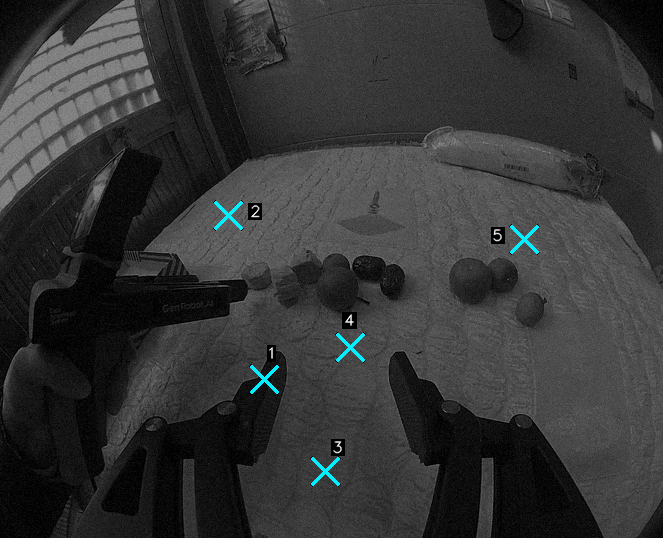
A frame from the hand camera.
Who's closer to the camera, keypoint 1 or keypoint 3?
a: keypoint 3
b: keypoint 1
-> b: keypoint 1
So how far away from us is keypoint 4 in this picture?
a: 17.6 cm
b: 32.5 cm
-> a: 17.6 cm
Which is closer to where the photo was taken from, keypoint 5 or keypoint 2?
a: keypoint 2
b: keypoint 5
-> b: keypoint 5
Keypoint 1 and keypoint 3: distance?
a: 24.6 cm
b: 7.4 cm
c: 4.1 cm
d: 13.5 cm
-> b: 7.4 cm
